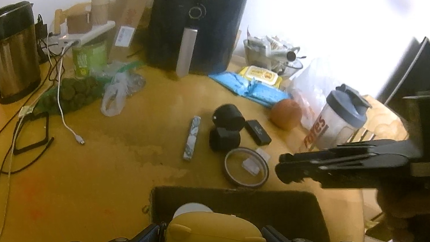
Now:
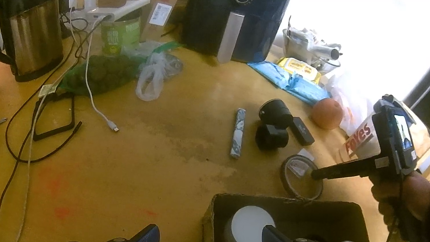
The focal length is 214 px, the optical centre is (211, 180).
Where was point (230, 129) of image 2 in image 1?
[185, 135]
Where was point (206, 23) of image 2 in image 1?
[165, 41]
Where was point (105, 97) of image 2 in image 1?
[74, 115]
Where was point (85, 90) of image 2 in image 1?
[57, 109]
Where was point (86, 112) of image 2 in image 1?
[58, 128]
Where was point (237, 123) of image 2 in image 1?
[191, 129]
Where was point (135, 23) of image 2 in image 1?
[101, 46]
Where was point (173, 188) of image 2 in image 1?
[129, 189]
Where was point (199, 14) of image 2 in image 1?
[159, 33]
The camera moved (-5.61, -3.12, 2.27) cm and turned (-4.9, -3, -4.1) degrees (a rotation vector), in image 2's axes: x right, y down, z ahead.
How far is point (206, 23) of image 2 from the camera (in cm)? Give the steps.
Match in image 1: (165, 41)
Lens distortion: too large to triangulate
Depth by eye ≈ 41.5 cm
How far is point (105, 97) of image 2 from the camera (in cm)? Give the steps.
Match in image 1: (74, 115)
Lens distortion: too large to triangulate
Depth by eye ≈ 34.5 cm
